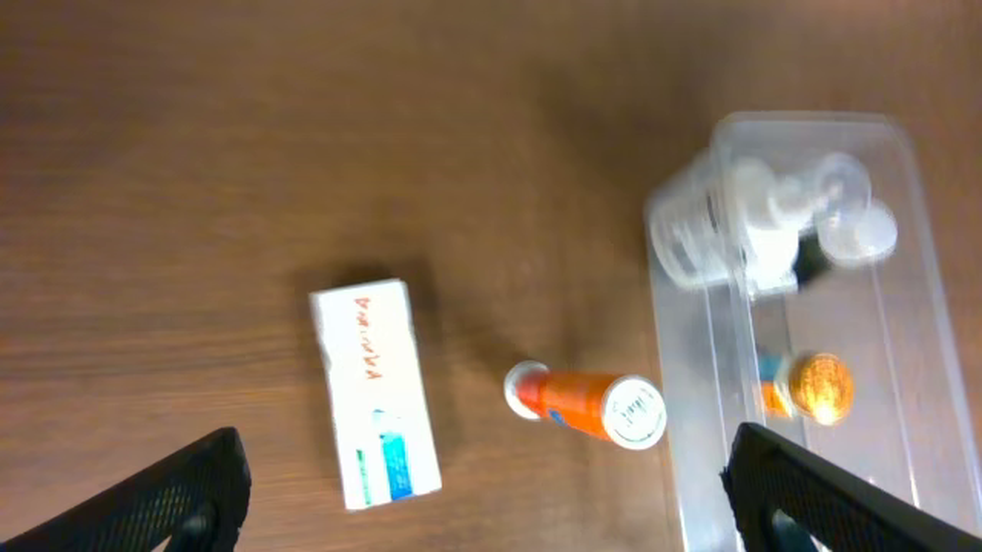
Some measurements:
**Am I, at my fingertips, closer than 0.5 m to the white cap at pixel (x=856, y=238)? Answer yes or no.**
yes

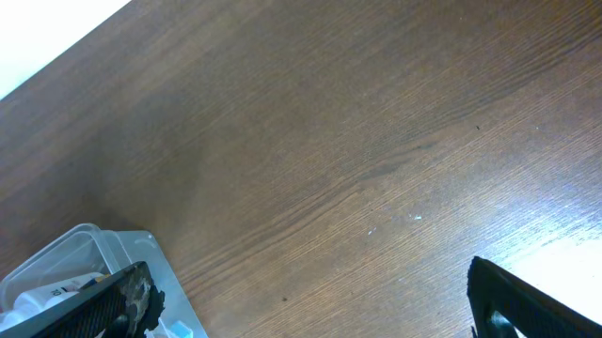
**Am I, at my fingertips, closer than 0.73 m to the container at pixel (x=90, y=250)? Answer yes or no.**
yes

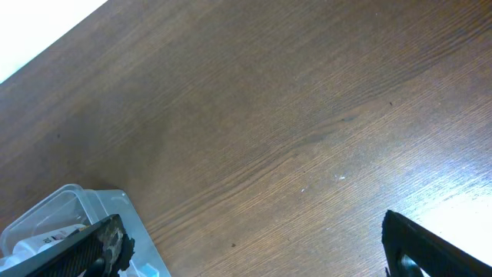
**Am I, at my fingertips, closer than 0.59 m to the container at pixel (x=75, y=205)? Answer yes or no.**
yes

